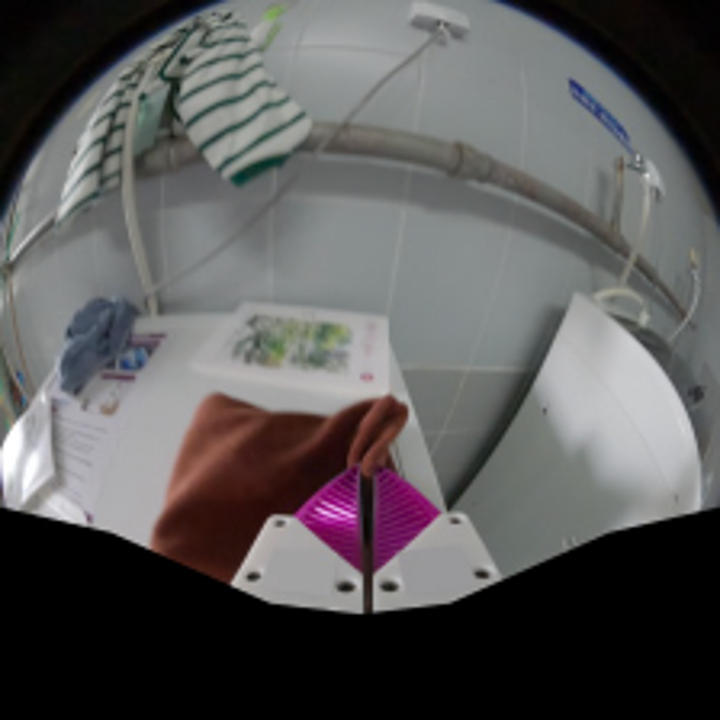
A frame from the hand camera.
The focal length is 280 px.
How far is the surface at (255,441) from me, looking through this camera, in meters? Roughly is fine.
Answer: 0.18 meters
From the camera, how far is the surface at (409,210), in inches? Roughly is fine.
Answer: 15 inches
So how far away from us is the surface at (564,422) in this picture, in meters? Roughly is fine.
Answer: 0.40 meters
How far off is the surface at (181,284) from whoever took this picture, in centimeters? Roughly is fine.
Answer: 40 centimeters
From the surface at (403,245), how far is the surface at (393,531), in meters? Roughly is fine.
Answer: 0.41 meters
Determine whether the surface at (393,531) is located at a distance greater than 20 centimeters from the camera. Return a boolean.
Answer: false
